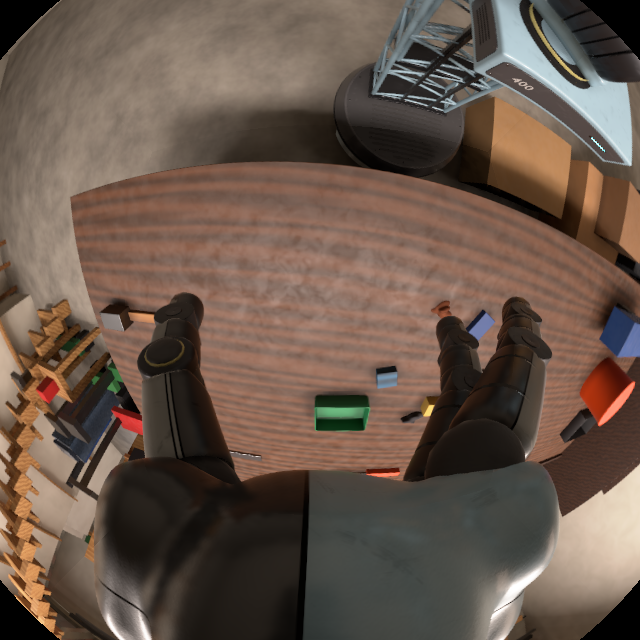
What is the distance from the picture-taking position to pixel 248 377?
731 mm

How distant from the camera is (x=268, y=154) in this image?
1.09 m

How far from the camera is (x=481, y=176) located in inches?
34.65

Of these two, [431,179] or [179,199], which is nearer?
[179,199]

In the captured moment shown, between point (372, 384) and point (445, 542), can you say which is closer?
point (445, 542)

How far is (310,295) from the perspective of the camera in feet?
1.92

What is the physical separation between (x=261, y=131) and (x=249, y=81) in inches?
13.24

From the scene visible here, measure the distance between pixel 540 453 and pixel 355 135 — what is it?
2.41m

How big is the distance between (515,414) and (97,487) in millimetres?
5501

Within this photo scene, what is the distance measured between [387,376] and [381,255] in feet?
1.12

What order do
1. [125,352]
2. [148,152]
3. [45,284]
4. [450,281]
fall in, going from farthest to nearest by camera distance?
[45,284]
[148,152]
[125,352]
[450,281]

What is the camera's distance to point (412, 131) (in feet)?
2.53

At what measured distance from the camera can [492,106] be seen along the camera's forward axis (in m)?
0.65

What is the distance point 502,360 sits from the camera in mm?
66

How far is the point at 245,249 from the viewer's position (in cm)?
52.9

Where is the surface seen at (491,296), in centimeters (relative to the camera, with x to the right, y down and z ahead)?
(47.0, -6.4, 56.7)

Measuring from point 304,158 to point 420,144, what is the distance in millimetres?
594

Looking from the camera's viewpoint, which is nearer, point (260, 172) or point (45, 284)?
point (260, 172)

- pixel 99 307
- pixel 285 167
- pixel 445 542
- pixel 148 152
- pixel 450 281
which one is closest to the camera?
pixel 445 542

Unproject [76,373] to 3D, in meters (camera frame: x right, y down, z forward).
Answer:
(-3.246, 0.713, 2.118)

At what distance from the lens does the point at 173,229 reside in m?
0.50

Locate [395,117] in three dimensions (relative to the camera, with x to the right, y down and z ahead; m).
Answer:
(0.308, -0.826, 0.744)

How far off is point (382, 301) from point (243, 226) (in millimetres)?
368
